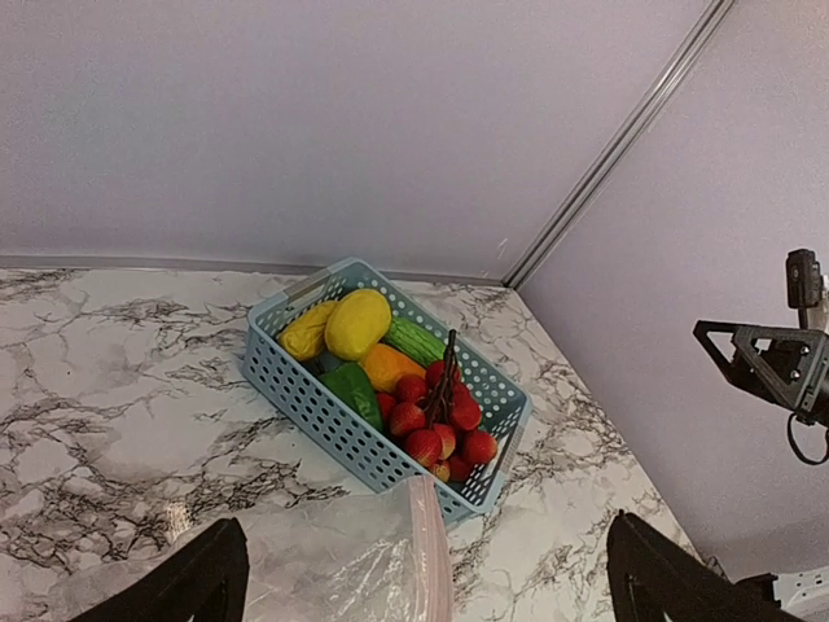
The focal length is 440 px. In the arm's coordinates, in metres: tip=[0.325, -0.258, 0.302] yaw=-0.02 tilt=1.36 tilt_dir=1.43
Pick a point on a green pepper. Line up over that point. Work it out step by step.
Green pepper: pixel (350, 382)
Spot straight below the gripper: below the image
Error right in the image ≈ 0.036 m
Error up in the image ≈ 0.251 m
Image right, in the arm's axes = (cos(yaw), sin(yaw)) = (cos(-0.02), sin(-0.02)) = (1.000, -0.020)
Image up, in the arm's axes = (-sin(yaw), cos(yaw)) = (0.020, 1.000)
Move = error right × image right + error up × image up = 0.036 × (1.000, -0.020) + 0.251 × (0.020, 1.000) = (0.041, 0.250) m
New position = tip + move = (0.325, -0.258) + (0.041, 0.250) = (0.366, -0.008) m
Distance to move = √(0.041² + 0.250²) = 0.253 m
Lined up to begin with (within 0.02 m)? 0.253 ≥ 0.02, so no
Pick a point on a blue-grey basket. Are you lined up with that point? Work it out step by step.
Blue-grey basket: pixel (286, 382)
Spot straight below the gripper: below the image
Error right in the image ≈ -0.020 m
Error up in the image ≈ 0.244 m
Image right, in the arm's axes = (cos(yaw), sin(yaw)) = (cos(-0.02), sin(-0.02)) = (1.000, -0.020)
Image up, in the arm's axes = (-sin(yaw), cos(yaw)) = (0.020, 1.000)
Move = error right × image right + error up × image up = -0.020 × (1.000, -0.020) + 0.244 × (0.020, 1.000) = (-0.015, 0.244) m
New position = tip + move = (0.325, -0.258) + (-0.015, 0.244) = (0.310, -0.014) m
Distance to move = √((-0.015)² + 0.244²) = 0.244 m
Lined up (within 0.02 m)? 0.244 ≥ 0.02, so no
